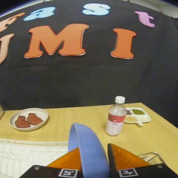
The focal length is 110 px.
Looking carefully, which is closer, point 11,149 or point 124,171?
point 124,171

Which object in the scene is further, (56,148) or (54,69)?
(54,69)

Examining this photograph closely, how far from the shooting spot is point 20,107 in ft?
1.984

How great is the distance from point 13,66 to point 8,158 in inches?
20.60

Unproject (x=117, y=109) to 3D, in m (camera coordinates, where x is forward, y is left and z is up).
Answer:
(0.345, -0.089, -0.073)

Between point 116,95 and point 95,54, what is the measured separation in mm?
308

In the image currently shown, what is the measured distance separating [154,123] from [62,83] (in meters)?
0.535

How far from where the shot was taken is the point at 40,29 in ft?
1.565

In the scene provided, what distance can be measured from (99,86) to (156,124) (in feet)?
1.278

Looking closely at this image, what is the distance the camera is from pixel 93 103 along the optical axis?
2.194 ft

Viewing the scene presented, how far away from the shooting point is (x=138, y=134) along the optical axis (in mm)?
385

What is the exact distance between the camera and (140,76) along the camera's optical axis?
25.86 inches

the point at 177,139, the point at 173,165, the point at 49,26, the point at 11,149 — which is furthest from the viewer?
the point at 49,26

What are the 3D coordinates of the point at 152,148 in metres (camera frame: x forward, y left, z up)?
(0.296, -0.227, -0.232)

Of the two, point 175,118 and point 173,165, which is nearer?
point 173,165

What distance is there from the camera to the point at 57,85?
600 millimetres

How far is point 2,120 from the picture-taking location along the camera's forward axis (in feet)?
1.465

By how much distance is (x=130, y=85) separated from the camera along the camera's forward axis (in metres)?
0.667

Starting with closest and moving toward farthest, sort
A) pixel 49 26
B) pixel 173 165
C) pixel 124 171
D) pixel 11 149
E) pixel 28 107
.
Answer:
pixel 124 171 < pixel 173 165 < pixel 11 149 < pixel 49 26 < pixel 28 107

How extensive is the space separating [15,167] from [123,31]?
2.720ft

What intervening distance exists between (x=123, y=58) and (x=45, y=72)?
43.2 cm

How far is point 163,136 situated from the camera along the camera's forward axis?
0.354 metres

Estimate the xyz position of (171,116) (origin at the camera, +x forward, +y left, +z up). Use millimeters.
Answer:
(766, -722, -245)
